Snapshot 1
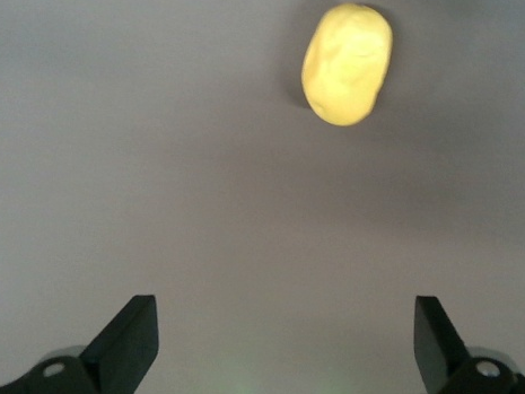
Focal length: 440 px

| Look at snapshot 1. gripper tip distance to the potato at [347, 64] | 7.0 inches |
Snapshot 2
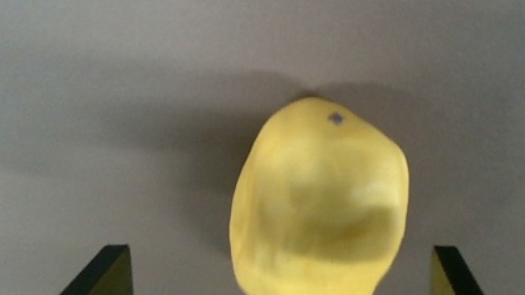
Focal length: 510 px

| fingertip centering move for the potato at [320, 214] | right: 0.5 inches; up: 1.0 inches |
